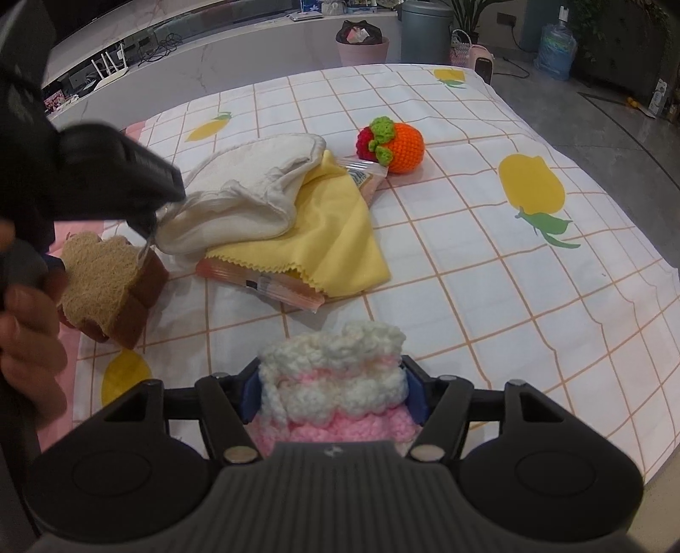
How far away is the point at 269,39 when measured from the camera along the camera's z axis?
1.112 m

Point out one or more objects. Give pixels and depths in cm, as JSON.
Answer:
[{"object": "pink-and-white crocheted cake", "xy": [332, 383], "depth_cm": 10.6}]

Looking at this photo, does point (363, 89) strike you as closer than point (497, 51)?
Yes

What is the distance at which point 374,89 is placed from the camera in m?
0.338

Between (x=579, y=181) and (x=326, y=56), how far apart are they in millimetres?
1452

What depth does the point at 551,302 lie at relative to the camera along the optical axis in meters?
0.175

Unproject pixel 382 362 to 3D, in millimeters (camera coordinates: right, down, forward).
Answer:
(16, 27, 110)

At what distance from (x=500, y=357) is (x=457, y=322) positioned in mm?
33

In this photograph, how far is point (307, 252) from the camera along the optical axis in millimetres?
173

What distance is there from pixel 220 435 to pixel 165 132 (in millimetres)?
401

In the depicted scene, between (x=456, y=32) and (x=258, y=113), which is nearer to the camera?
(x=258, y=113)

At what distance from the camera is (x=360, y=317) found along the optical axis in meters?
0.182

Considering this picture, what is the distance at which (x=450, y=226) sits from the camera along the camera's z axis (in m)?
0.213

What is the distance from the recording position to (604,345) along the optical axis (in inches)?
6.04

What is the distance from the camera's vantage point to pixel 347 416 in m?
0.101

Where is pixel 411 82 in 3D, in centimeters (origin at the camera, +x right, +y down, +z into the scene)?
(9.8, -26.5, 34.6)

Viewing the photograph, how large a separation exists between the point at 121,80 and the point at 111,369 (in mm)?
1594
